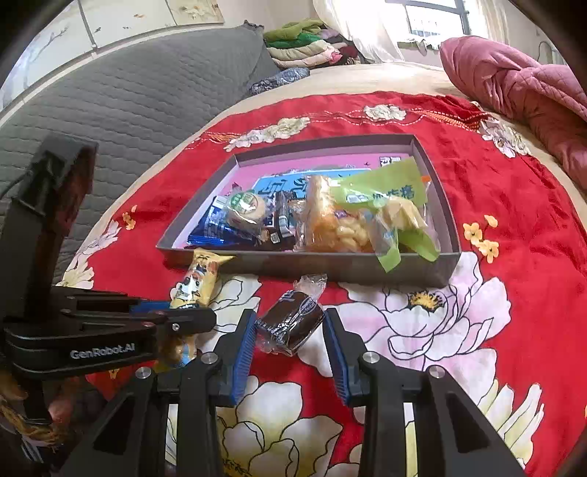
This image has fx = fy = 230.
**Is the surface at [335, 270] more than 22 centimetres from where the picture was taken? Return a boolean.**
False

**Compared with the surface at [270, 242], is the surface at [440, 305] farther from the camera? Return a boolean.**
False

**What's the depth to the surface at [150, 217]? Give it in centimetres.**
36

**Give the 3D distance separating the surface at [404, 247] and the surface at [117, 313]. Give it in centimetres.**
18

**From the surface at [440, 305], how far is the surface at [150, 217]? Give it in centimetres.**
45

